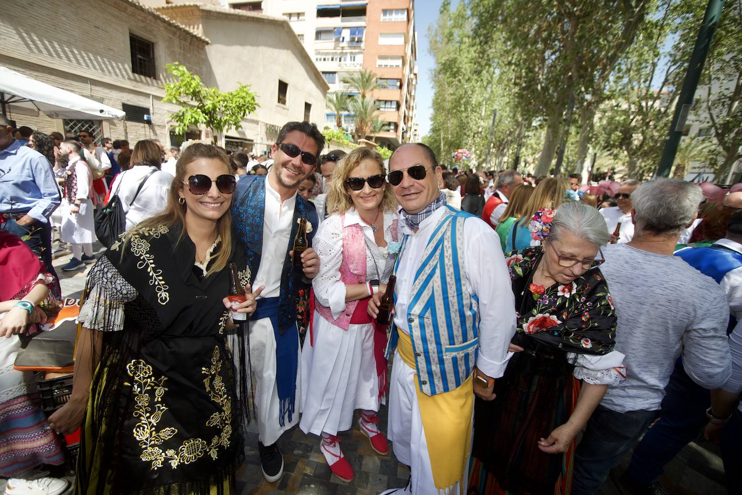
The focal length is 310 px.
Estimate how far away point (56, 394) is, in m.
1.964
